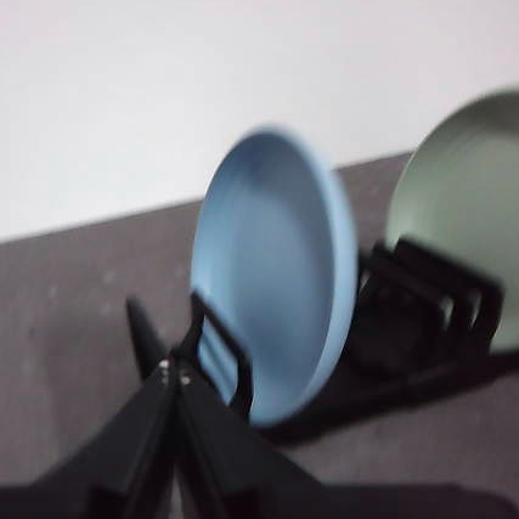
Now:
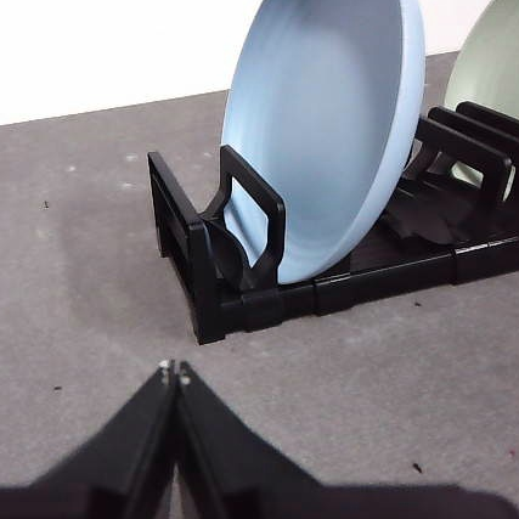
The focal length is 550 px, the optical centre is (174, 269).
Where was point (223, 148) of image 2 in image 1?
[192, 291]
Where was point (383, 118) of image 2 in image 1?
[329, 282]
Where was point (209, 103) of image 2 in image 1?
[179, 217]
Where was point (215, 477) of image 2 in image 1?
on the gripper
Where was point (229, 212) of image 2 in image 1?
[202, 348]
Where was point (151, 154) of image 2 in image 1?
[128, 298]
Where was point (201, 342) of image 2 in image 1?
hidden
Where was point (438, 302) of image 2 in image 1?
[396, 428]
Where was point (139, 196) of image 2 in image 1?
[118, 322]
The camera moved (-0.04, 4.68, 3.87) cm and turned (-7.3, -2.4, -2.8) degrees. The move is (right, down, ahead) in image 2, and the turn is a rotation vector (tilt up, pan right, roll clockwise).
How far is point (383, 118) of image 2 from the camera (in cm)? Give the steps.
Match in image 1: (329, 282)
Lens distortion: small
Corrected for the turn = (329, 282) rotated by (7.3, 2.4, 2.8) degrees = (356, 220)
Parallax in y = 220 - 118 = 102 px
Pixels from centre = 220 - 269 = -49 px
Depth = (focal length * move down - pixels from centre * move ahead) / parallax = (550 * 4.68 - (-49) * 3.87) / 102 = (2574 - (-189.63)) / 102 = 2763.63 / 102 = 27.1 cm
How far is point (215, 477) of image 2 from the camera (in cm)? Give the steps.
Match in image 1: it moves with the camera, so can't triangulate
Estimated depth: about 8.0 cm
